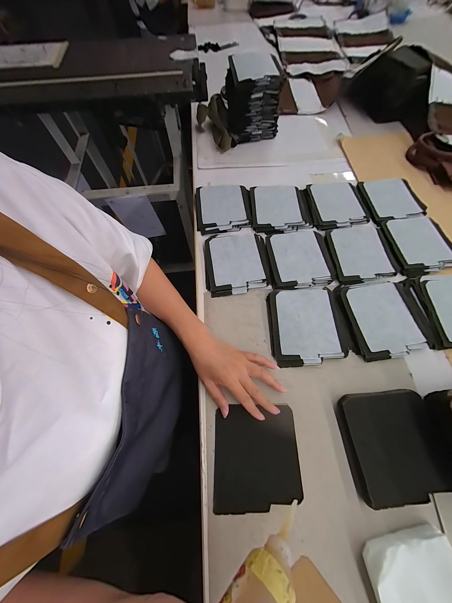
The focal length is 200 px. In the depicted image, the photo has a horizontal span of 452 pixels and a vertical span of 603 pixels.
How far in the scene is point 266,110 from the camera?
559mm

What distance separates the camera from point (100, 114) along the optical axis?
0.614m

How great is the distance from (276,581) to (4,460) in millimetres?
272

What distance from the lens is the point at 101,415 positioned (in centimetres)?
21.1

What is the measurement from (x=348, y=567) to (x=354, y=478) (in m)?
0.097

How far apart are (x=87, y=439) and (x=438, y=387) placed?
0.521 m

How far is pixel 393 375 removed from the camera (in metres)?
0.358

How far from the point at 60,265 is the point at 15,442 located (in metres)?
0.143

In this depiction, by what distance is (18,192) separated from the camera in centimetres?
16.8

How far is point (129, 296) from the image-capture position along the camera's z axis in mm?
287

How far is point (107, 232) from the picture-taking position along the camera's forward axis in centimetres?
24.4

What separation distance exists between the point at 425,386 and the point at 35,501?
533 mm

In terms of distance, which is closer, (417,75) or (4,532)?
(4,532)

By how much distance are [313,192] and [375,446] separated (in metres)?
0.545

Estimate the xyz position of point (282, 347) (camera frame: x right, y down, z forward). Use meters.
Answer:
(0.104, 0.085, 0.372)

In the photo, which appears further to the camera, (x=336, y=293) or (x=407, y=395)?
(x=336, y=293)

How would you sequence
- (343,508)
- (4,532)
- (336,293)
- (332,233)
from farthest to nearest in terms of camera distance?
(332,233), (336,293), (343,508), (4,532)

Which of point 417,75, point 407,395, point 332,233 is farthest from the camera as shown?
point 417,75

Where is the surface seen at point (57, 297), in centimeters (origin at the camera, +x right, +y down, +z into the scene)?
(-15.1, -0.4, 18.1)

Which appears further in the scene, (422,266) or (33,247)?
(422,266)

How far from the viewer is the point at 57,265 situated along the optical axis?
18.2cm

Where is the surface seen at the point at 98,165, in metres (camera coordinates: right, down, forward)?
(-0.568, -0.610, 0.902)

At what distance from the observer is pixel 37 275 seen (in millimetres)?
171
